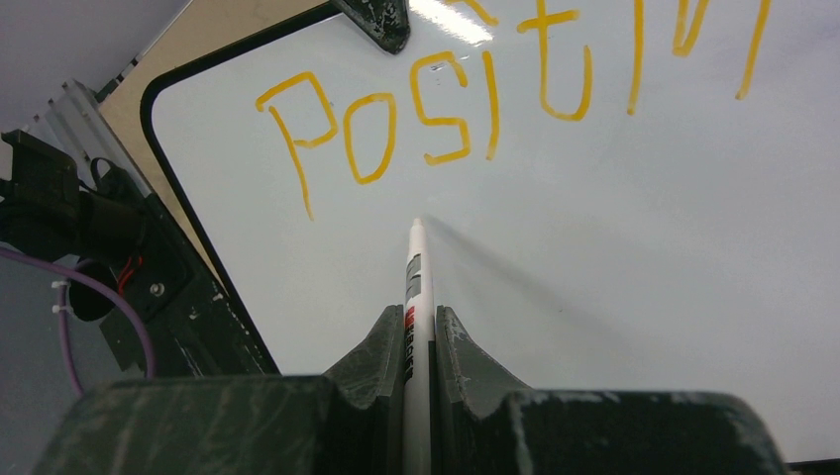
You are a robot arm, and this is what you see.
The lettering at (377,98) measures 1.0 inches across.
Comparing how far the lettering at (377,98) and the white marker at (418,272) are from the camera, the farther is the lettering.
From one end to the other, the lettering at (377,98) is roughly 1.7 inches.
